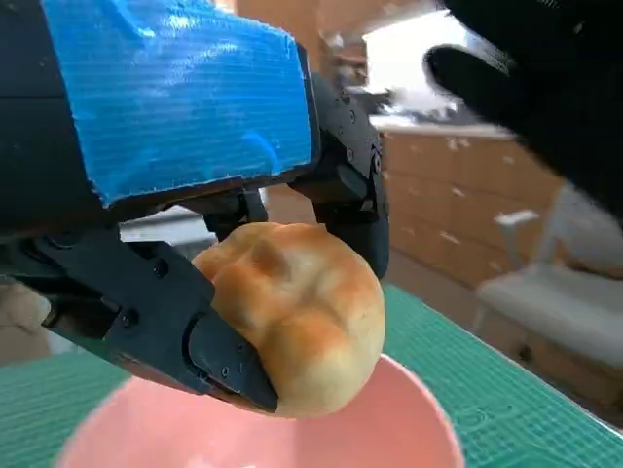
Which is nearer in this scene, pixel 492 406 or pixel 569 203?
pixel 492 406

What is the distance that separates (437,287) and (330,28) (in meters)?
2.304

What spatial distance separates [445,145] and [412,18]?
985 mm

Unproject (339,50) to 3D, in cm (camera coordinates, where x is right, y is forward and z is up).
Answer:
(24.0, 315.6, 154.5)

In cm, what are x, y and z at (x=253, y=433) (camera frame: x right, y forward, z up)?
(-4.1, 27.5, -14.2)

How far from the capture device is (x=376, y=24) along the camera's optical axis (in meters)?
2.673

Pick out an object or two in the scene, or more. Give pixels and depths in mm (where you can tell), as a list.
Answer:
- bread [297,311]
- pale chair [550,292]: 1131 mm

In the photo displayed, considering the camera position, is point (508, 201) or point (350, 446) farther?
point (508, 201)

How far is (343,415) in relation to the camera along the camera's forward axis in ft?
0.876

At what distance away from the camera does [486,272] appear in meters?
1.895

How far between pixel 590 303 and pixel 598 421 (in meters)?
0.927

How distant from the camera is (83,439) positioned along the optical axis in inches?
7.70

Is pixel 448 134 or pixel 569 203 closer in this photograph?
pixel 569 203

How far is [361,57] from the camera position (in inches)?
116.46

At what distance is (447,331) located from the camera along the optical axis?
453 millimetres

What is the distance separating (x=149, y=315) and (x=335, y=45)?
3489mm

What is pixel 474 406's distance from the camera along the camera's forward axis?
334 mm

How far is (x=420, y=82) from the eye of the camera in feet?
8.285
